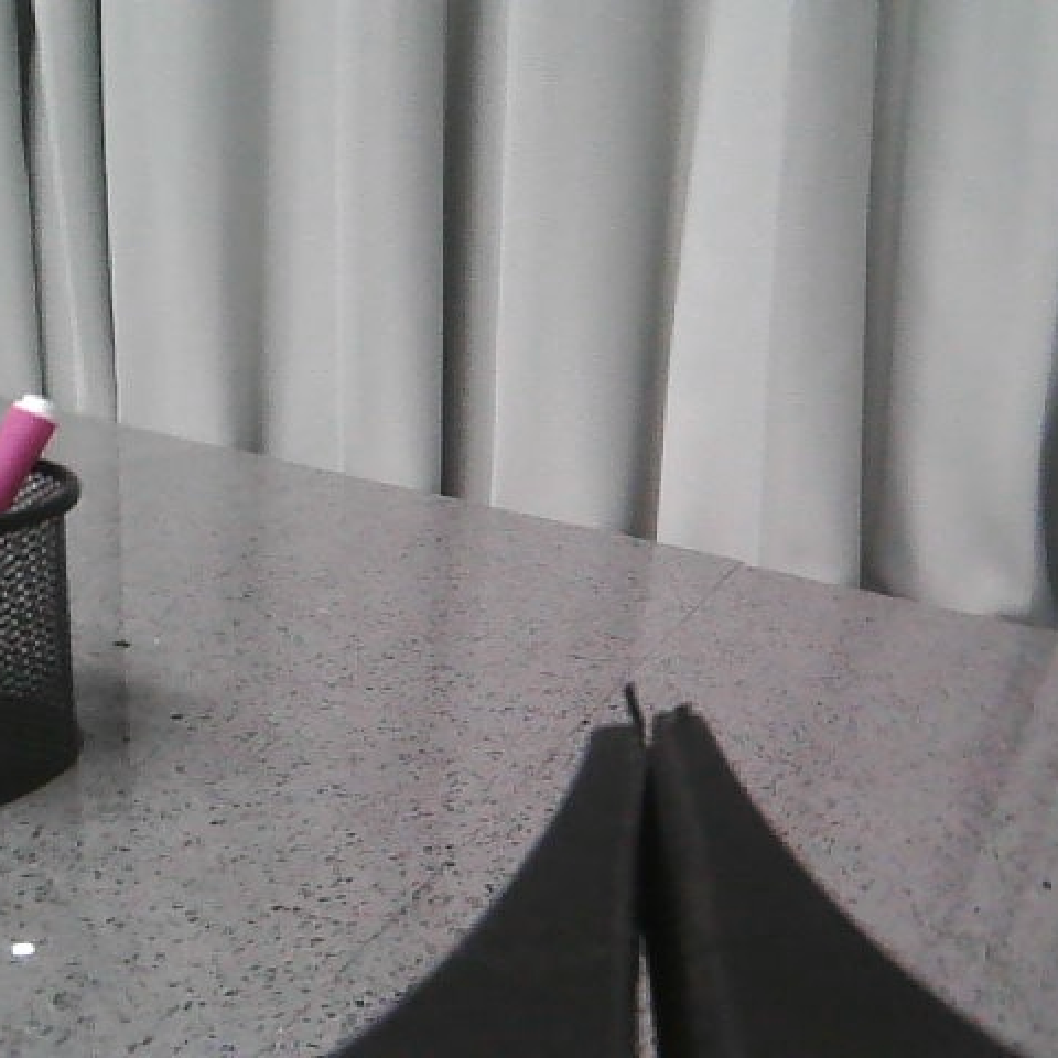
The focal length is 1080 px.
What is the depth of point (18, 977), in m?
0.28
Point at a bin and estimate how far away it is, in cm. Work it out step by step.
Location: (18, 675)
Edge pixels: (11, 505), (11, 799)
Apparent size = 799 − 505 = 294 px
Real size ≈ 9.9 cm
Distance = focal length × real size ÷ apparent size = 1080 × 9.9 ÷ 294 = 36.4 cm
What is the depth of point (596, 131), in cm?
63.0
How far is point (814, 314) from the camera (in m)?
0.59
